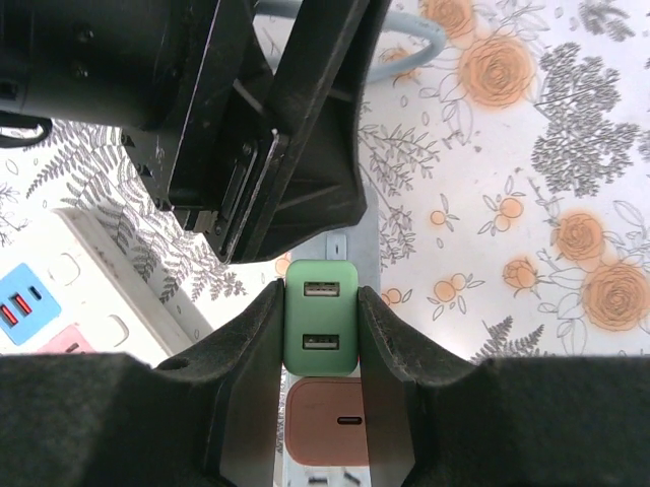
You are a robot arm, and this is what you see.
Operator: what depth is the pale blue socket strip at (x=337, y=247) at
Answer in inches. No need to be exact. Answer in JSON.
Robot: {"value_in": 8}
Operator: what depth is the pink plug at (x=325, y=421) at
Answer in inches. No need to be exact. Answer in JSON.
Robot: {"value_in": 6}
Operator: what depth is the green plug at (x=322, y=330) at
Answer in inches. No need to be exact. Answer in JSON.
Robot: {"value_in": 5}
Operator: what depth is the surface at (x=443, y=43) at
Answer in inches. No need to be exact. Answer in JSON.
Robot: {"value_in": 9}
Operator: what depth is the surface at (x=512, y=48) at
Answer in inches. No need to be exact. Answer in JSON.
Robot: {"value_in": 9}
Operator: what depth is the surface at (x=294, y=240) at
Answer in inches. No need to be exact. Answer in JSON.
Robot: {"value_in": 6}
